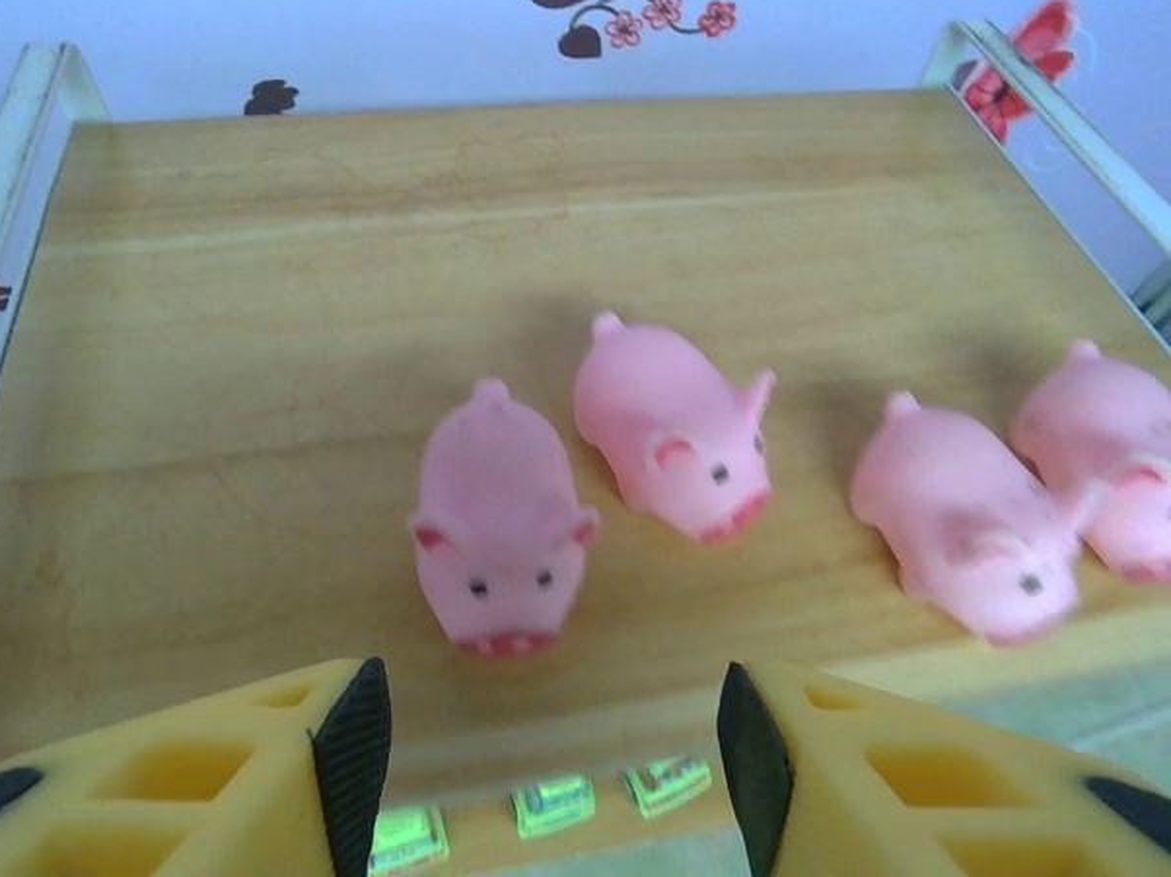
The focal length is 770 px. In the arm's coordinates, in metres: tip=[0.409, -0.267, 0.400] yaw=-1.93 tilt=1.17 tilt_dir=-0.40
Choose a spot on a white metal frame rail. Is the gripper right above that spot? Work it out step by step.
White metal frame rail: at (49, 74)
Spot straight below the gripper: (530, 749)
Error right in the image ≈ -0.134 m
Error up in the image ≈ 0.154 m
Image right, in the arm's axes = (cos(yaw), sin(yaw)) = (cos(-1.93), sin(-1.93)) = (-0.352, -0.936)
Image up, in the arm's axes = (-sin(yaw), cos(yaw)) = (0.936, -0.352)
Move = error right × image right + error up × image up = -0.134 × (-0.352, -0.936) + 0.154 × (0.936, -0.352) = (0.191, 0.071) m
Target = tip + move = (0.409, -0.267) + (0.191, 0.071) = (0.600, -0.196) m
Distance to move = √(0.191² + 0.071²) = 0.204 m
Lined up (within 0.02 m)? 0.204 ≥ 0.02, so no
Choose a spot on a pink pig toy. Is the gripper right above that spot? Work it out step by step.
Pink pig toy: at (675, 430)
Spot straight below the gripper: (530, 749)
Error right in the image ≈ 0.023 m
Error up in the image ≈ 0.050 m
Image right, in the arm's axes = (cos(yaw), sin(yaw)) = (cos(-1.93), sin(-1.93)) = (-0.352, -0.936)
Image up, in the arm's axes = (-sin(yaw), cos(yaw)) = (0.936, -0.352)
Move = error right × image right + error up × image up = 0.023 × (-0.352, -0.936) + 0.050 × (0.936, -0.352) = (0.039, -0.039) m
Target = tip + move = (0.409, -0.267) + (0.039, -0.039) = (0.448, -0.306) m
Distance to move = √(0.039² + (-0.039)²) = 0.055 m
Lined up (within 0.02 m)? 0.055 ≥ 0.02, so no
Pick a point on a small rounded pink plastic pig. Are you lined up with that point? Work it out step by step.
Small rounded pink plastic pig: at (502, 531)
Spot straight below the gripper: (530, 749)
Error right in the image ≈ -0.008 m
Error up in the image ≈ 0.028 m
Image right, in the arm's axes = (cos(yaw), sin(yaw)) = (cos(-1.93), sin(-1.93)) = (-0.352, -0.936)
Image up, in the arm's axes = (-sin(yaw), cos(yaw)) = (0.936, -0.352)
Move = error right × image right + error up × image up = -0.008 × (-0.352, -0.936) + 0.028 × (0.936, -0.352) = (0.029, -0.002) m
Target = tip + move = (0.409, -0.267) + (0.029, -0.002) = (0.438, -0.269) m
Distance to move = √(0.029² + (-0.002)²) = 0.029 m
Lined up (within 0.02 m)? 0.029 ≥ 0.02, so no
